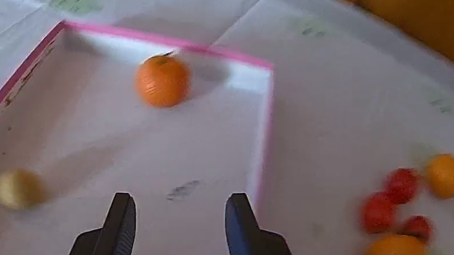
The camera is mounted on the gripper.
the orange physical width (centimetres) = 4
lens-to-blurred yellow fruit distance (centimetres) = 20
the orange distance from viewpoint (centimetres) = 25
